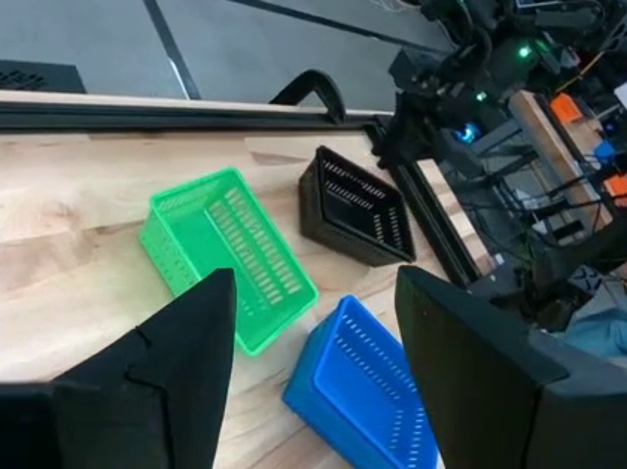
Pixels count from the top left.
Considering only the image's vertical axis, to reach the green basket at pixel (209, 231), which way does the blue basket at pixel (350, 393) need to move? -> up
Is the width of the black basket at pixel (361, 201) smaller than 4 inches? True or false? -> false
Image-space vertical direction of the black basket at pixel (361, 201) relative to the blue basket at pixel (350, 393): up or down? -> up
